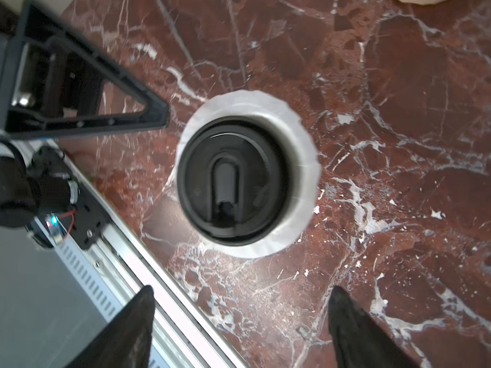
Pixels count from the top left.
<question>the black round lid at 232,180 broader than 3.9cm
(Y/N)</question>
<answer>Y</answer>
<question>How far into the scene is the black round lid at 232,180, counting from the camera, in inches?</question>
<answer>6.2in</answer>
